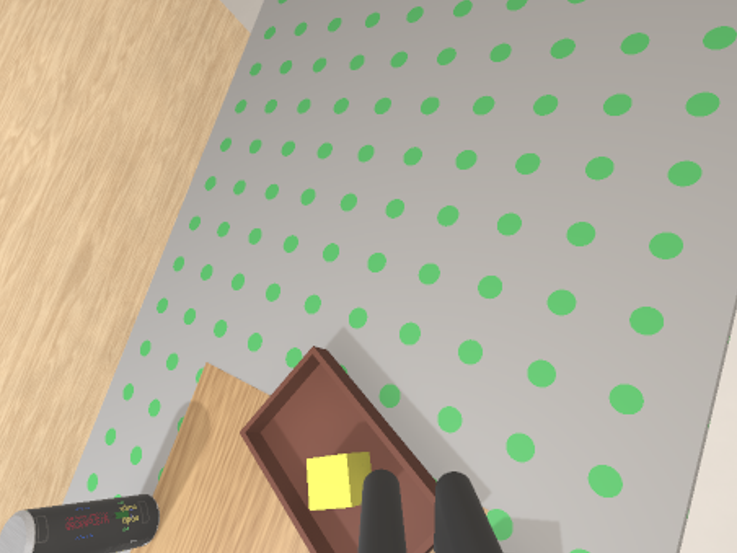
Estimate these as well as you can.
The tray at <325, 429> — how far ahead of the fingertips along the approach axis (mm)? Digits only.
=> 320
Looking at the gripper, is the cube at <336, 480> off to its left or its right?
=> left
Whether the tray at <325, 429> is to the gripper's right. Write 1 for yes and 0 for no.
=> 0
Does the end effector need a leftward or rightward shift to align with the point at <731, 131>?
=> right
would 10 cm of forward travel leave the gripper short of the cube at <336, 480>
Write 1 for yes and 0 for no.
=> 1
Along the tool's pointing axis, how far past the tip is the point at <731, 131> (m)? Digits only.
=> 0.243
